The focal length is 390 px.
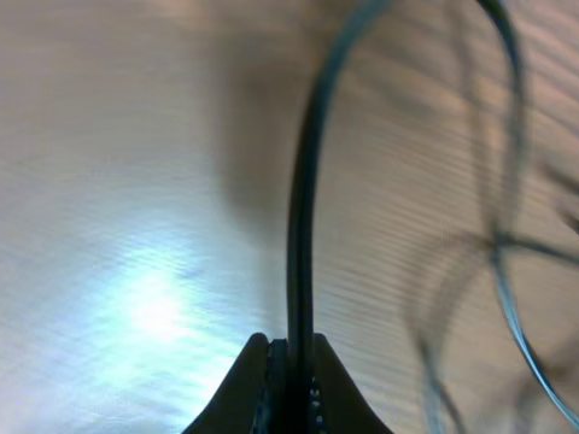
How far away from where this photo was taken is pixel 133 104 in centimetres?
17.2

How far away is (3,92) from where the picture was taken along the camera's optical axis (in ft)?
0.540

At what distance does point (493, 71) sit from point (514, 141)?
0.036 m

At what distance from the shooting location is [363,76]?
18.3 cm

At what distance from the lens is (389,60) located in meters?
0.183

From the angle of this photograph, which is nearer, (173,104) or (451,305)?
(173,104)

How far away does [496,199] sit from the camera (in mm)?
201

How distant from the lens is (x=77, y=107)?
0.169m

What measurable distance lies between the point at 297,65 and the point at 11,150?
0.429ft

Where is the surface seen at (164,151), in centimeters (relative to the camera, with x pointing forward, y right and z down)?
(17.7, -5.6, -3.0)

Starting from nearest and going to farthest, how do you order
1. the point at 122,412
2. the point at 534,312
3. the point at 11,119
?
the point at 11,119 < the point at 122,412 < the point at 534,312

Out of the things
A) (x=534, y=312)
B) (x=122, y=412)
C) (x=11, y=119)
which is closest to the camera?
(x=11, y=119)

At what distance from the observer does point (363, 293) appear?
0.199 metres

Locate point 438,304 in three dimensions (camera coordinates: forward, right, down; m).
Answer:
(0.206, 0.078, 0.046)

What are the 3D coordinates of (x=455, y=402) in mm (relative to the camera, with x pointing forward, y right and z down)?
(216, 92, 103)

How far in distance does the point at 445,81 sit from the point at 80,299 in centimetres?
20.2

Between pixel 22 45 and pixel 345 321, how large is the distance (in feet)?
0.632

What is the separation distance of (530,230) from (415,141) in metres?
0.081

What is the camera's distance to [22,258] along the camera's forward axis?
176 millimetres

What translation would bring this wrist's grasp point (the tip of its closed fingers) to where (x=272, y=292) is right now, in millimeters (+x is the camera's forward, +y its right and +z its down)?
(98, -8, 3)

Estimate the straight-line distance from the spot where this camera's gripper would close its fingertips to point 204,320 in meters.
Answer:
0.105

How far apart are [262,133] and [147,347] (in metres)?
0.117

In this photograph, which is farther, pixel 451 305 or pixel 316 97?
pixel 451 305

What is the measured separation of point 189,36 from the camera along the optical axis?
0.561ft

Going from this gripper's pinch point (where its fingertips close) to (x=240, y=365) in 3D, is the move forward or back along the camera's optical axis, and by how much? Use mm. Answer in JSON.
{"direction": "back", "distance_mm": 21}

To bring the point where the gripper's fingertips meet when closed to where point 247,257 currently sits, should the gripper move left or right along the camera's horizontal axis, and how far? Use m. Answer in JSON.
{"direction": "left", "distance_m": 0.019}
